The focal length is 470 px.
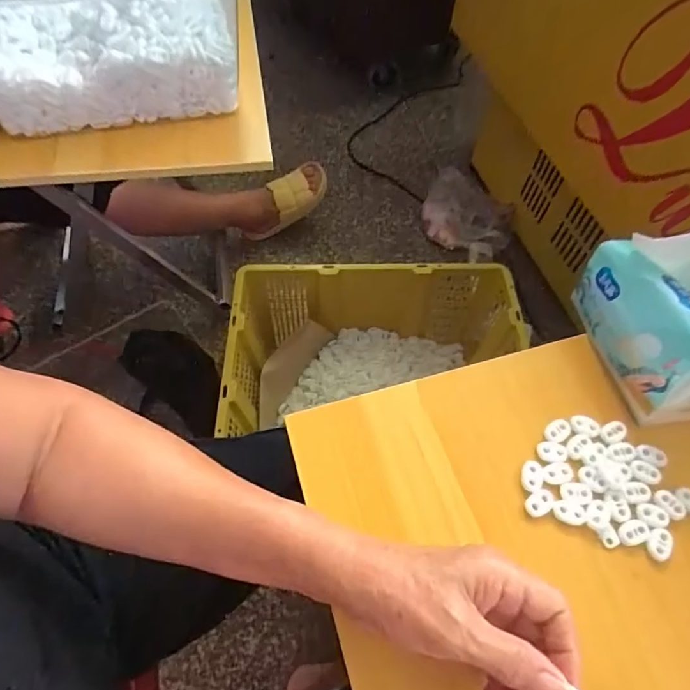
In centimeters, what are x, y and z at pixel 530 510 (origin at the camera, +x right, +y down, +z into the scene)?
(13.5, 12.0, 34.0)

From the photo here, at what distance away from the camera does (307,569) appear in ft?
0.91

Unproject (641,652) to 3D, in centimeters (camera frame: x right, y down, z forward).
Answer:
(19.2, 19.8, 30.1)

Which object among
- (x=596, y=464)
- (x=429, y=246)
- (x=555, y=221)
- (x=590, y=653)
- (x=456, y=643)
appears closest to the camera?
(x=456, y=643)

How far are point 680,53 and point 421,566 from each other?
703 mm

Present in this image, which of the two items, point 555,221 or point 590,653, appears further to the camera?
point 555,221

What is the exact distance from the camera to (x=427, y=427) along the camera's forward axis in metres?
0.39

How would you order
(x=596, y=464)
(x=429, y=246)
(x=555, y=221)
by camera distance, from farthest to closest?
(x=429, y=246) → (x=555, y=221) → (x=596, y=464)

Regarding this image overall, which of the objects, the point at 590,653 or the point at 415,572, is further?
the point at 590,653

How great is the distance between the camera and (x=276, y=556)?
0.28 m

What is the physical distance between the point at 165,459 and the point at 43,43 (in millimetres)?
497

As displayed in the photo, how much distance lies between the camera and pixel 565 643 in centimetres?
25.1

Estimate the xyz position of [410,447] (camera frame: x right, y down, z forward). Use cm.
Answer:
(5.4, 8.4, 38.7)

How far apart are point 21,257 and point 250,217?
1.597 feet

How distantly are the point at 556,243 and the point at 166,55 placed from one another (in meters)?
0.85

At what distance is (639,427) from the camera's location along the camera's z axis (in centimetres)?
36.9

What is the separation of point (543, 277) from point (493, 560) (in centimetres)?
84.9

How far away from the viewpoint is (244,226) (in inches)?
43.76

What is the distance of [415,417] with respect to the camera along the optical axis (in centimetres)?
38.5

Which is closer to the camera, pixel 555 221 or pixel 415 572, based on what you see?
pixel 415 572

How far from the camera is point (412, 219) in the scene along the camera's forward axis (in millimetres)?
1180

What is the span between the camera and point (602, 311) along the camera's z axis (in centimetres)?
39.3

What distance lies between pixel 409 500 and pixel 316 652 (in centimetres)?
50.9
